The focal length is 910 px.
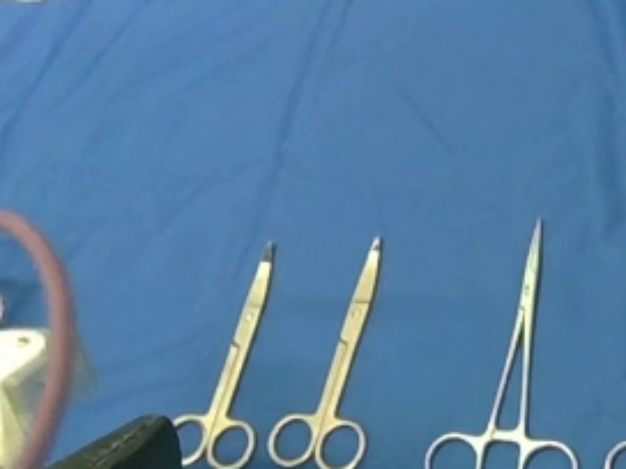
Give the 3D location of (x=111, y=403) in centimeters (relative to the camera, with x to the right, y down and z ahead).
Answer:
(-10.9, 9.3, 50.7)

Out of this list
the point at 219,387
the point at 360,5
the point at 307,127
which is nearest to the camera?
the point at 219,387

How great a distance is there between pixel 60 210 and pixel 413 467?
30.6cm

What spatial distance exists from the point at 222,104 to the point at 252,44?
53 millimetres

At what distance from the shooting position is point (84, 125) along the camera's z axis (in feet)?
2.13

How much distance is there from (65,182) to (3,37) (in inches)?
7.13

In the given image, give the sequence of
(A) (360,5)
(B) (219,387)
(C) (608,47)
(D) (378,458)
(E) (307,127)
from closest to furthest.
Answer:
1. (D) (378,458)
2. (B) (219,387)
3. (C) (608,47)
4. (E) (307,127)
5. (A) (360,5)

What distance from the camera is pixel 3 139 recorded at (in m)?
0.67

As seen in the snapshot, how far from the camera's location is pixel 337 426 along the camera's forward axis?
0.45 m

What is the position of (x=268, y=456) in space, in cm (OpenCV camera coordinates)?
(-2.2, 11.2, 45.5)

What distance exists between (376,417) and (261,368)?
0.07 metres

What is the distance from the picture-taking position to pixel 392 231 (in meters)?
0.51

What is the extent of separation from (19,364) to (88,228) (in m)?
0.26

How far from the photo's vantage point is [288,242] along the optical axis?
529mm

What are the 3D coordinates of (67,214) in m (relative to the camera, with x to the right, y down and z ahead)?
(-0.154, -0.011, 0.605)

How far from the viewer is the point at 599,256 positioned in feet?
1.48

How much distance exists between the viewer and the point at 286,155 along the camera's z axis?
56.7cm

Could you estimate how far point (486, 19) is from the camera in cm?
57.3

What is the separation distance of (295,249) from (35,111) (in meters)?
0.26

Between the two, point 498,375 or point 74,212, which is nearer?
point 498,375

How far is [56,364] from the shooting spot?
0.35m

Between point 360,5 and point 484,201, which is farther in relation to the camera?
point 360,5

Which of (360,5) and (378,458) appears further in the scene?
(360,5)
